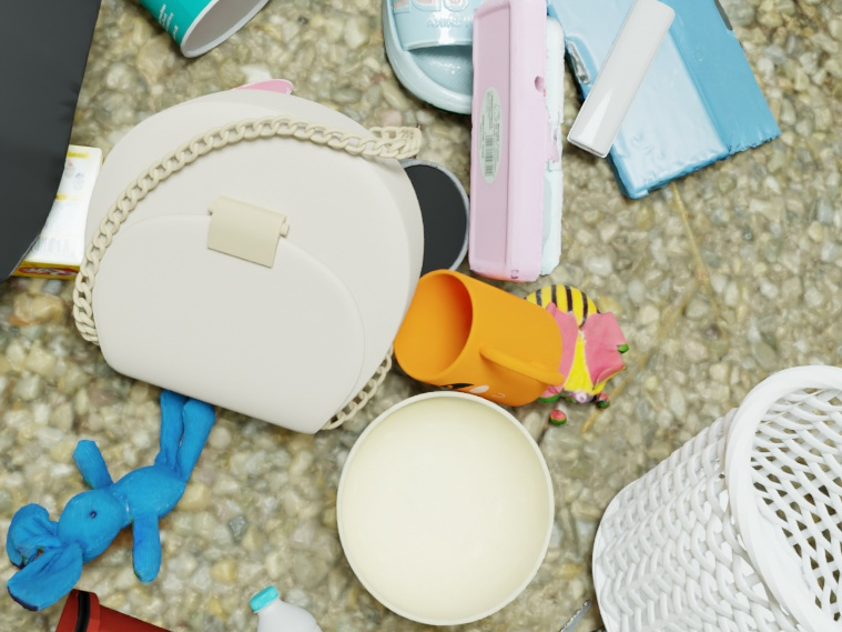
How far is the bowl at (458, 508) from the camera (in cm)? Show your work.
Endpoints: (444, 390), (444, 626)
Physical size ≈ 16.4 cm
Apparent size = 626 - 390 = 236 px
Focal length ≈ 1020 px
Distance from the camera = focal length × physical size / apparent size = 1020 × 16.4 / 236 = 70.9 cm
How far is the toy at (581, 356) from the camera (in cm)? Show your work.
Endpoints: (561, 284), (561, 424)
Physical size ≈ 10.7 cm
Apparent size = 424 - 284 = 140 px
Distance from the camera = focal length × physical size / apparent size = 1020 × 10.7 / 140 = 78.0 cm
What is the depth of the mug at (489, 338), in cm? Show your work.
Endpoints: (406, 313), (564, 380)
Physical size ≈ 11.9 cm
Apparent size = √((564 - 406)² + (380 - 313)²) = 172 px
Distance from the camera = focal length × physical size / apparent size = 1020 × 11.9 / 172 = 70.6 cm
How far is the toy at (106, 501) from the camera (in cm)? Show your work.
Endpoints: (12, 598), (213, 408)
Physical size ≈ 18.1 cm
Apparent size = √((213 - 12)² + (598 - 408)²) = 277 px
Distance from the camera = focal length × physical size / apparent size = 1020 × 18.1 / 277 = 66.6 cm
